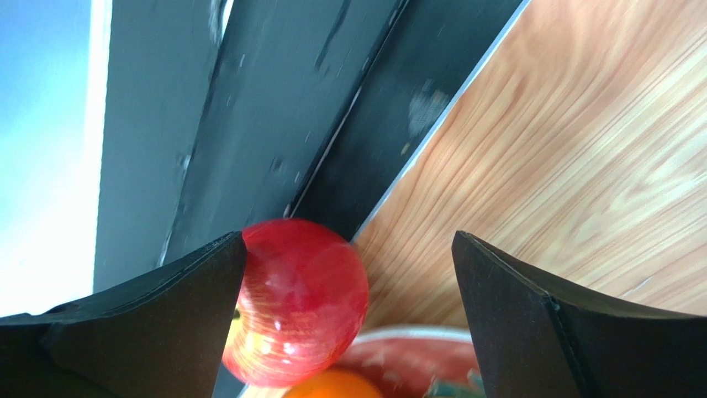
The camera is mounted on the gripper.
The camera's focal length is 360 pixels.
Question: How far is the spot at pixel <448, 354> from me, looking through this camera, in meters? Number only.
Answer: 0.192

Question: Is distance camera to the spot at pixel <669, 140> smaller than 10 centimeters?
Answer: No

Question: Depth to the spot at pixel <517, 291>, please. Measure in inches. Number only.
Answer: 3.6

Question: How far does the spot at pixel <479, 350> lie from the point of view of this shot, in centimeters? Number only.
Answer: 11.8

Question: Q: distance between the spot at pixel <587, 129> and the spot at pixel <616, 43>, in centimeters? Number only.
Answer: 3.1

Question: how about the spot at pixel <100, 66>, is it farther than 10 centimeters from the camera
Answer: Yes

